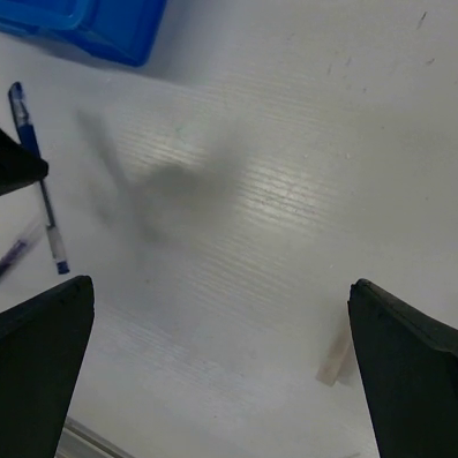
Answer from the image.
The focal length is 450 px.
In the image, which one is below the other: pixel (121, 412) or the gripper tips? pixel (121, 412)
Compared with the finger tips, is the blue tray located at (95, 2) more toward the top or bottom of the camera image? top
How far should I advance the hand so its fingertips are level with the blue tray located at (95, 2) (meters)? 0.217
